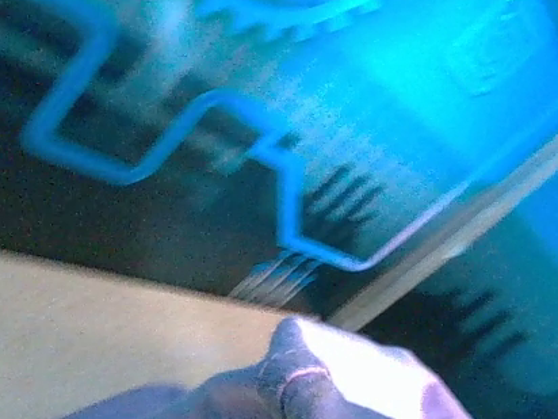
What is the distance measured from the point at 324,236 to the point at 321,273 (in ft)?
0.320

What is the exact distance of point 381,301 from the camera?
3.188 ft

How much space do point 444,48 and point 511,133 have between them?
0.241 metres

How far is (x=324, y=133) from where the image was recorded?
2.148 ft

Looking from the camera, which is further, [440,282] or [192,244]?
[440,282]

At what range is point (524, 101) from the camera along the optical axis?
0.746 m

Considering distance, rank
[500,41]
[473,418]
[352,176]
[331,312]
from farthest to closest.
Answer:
[331,312] → [473,418] → [352,176] → [500,41]

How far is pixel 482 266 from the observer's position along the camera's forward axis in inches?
34.44

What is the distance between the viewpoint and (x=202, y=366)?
68.9cm

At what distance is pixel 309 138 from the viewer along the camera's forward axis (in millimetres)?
652

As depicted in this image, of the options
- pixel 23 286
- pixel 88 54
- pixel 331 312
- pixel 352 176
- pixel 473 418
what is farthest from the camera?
pixel 331 312

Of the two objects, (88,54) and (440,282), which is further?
(440,282)

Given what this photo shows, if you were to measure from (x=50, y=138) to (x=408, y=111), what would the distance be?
1.371 feet

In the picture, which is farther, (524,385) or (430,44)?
(524,385)

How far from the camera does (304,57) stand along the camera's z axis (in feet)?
1.853

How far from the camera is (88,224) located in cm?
61.9

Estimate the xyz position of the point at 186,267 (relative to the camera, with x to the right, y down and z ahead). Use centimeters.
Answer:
(-12.7, 8.2, 74.2)

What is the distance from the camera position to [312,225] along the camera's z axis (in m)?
0.780

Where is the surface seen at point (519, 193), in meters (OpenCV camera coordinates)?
(0.404, -0.028, 0.858)

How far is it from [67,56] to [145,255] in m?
0.288

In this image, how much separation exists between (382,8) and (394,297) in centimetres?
56.4

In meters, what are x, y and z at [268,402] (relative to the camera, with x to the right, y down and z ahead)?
(-0.002, 0.031, 0.083)

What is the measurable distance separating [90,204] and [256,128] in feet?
0.662
